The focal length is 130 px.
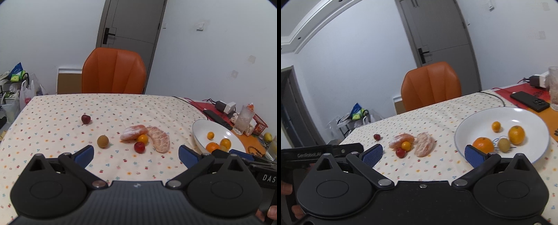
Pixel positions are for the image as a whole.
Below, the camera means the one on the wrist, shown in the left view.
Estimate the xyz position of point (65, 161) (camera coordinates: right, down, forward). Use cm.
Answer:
(-5.1, 3.3, 7.8)

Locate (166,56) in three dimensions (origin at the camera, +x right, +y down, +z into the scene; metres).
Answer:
(0.394, -0.797, 1.574)

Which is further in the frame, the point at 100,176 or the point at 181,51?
the point at 181,51

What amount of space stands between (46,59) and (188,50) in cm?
179.6

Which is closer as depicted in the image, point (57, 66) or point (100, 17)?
point (100, 17)

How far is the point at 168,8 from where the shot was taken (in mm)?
1375

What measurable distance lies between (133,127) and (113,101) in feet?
0.667

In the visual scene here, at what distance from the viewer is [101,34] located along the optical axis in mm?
1432

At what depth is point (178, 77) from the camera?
4.539ft

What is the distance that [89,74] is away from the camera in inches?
33.14

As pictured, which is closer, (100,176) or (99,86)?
(100,176)

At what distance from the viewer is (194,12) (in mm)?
982

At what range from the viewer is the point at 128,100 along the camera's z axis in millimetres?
498

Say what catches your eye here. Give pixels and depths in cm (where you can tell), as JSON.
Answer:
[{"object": "dark red fruit", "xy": [85, 119], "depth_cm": 31.6}, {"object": "glass", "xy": [245, 119]}, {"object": "charger", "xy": [225, 106], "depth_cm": 59.8}, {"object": "grey door", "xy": [131, 22], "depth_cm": 146.9}, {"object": "red basket", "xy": [259, 123]}, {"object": "brownish round fruit", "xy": [102, 141], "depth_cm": 26.1}]

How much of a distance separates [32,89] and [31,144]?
55.44 inches

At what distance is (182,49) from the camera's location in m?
1.266

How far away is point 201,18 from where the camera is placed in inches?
36.29

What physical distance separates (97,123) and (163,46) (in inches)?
66.73
